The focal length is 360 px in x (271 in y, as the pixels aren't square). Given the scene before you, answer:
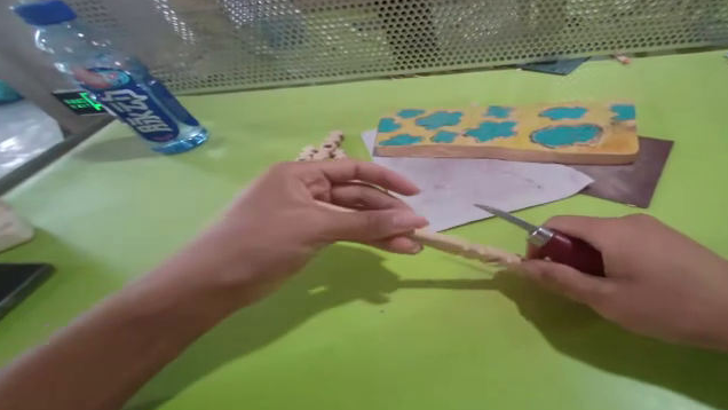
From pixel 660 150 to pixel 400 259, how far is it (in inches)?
11.60

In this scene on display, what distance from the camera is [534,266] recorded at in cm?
20.6

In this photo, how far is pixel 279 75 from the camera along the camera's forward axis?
661mm

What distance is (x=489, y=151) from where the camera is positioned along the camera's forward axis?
0.355 m

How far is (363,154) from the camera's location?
17.04 inches

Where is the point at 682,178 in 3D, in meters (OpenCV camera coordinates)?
(0.285, -0.031, 0.273)

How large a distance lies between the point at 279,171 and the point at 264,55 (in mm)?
550

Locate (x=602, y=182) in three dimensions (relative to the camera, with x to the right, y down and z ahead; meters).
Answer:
(0.215, -0.026, 0.291)

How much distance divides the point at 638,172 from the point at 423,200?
0.675 feet

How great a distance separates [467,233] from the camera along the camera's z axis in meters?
0.293

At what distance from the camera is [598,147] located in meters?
0.312

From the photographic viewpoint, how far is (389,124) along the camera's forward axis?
0.436 meters

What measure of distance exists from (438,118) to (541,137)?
0.126 m

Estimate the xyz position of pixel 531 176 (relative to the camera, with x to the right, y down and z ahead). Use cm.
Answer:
(15.9, -3.5, 32.0)

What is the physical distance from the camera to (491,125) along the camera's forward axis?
15.01 inches

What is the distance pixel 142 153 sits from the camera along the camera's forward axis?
1.871ft

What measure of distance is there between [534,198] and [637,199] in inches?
3.40
